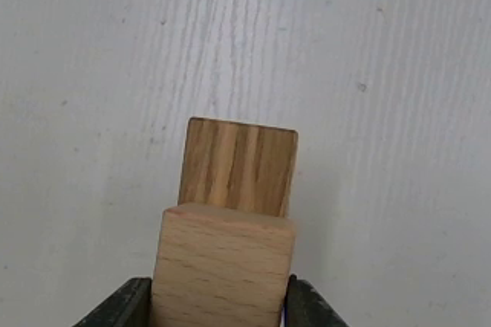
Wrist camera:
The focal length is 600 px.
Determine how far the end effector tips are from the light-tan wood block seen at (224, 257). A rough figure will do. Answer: 2 cm
